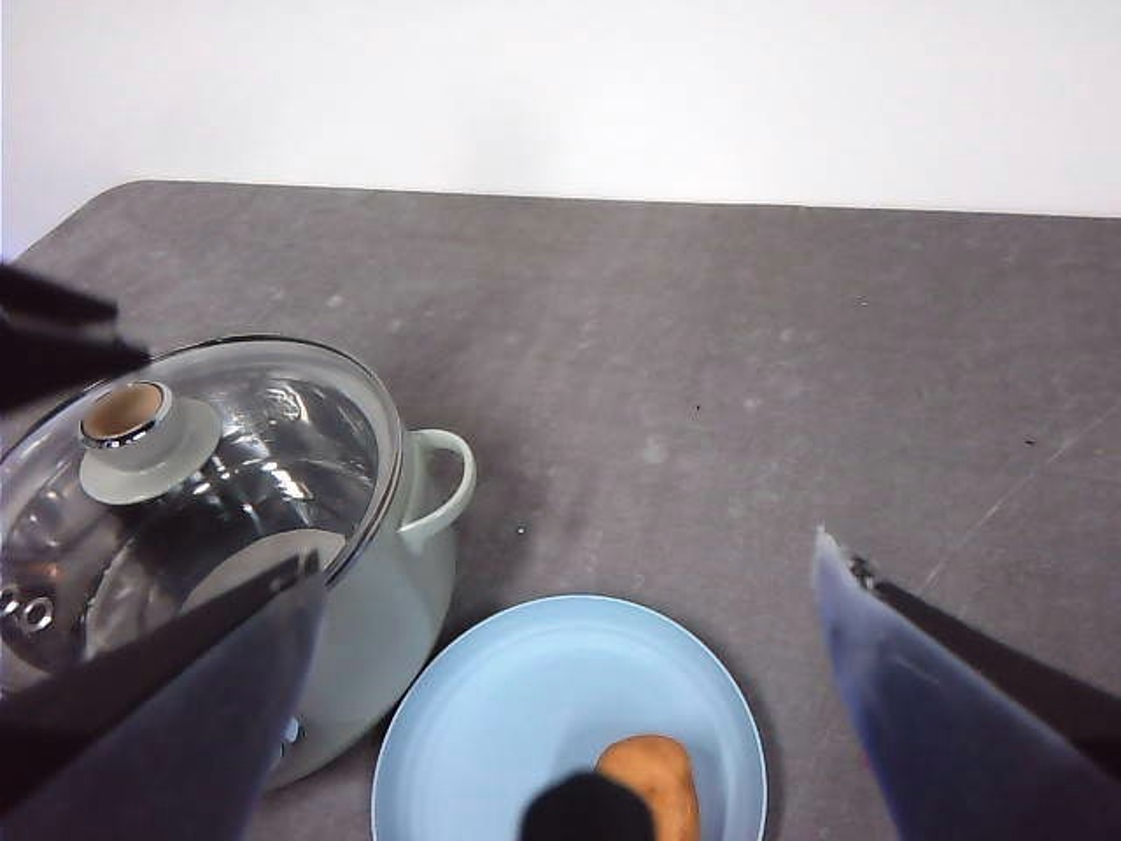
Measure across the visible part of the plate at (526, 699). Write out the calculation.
Real size ≈ 19.3 cm
Edges: (393, 718), (754, 718)
Size in the image = 754 - 393 = 361 px
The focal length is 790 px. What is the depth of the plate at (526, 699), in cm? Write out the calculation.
Depth = focal length × real size / size in the image = 790 × 19.3 / 361 = 42.2 cm
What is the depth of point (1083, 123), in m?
0.65
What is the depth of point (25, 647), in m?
0.38
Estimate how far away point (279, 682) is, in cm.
11.2
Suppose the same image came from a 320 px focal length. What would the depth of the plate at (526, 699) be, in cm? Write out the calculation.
Depth = focal length × real size / size in the image = 320 × 19.3 / 361 = 17.1 cm
